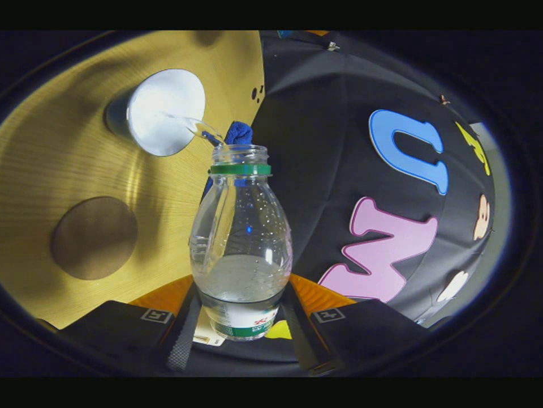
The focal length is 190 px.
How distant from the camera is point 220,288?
0.307ft

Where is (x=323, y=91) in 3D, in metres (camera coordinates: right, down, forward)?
(0.228, -0.499, 0.590)

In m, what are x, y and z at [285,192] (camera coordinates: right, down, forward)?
(0.046, -0.044, 0.600)

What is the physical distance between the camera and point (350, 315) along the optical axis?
2.84 inches

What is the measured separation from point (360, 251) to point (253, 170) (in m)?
0.52

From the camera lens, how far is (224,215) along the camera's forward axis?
93 mm

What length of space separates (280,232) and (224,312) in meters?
0.07

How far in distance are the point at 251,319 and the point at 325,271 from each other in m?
0.47

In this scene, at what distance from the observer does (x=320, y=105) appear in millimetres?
620

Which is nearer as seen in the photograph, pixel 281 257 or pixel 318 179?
pixel 281 257

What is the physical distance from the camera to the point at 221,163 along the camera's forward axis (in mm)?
96

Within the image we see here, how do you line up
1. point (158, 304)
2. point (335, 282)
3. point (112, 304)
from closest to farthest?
1. point (112, 304)
2. point (158, 304)
3. point (335, 282)

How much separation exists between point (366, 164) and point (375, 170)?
0.128ft

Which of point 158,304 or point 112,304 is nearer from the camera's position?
point 112,304

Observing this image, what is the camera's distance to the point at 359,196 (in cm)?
53.5

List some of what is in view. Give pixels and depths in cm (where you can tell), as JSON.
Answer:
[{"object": "teacup", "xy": [164, 110]}, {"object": "round brown coaster", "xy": [94, 238]}, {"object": "bottle", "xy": [240, 249], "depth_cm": 9.3}]

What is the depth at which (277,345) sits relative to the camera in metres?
0.45

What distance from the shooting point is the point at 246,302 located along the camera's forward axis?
97mm
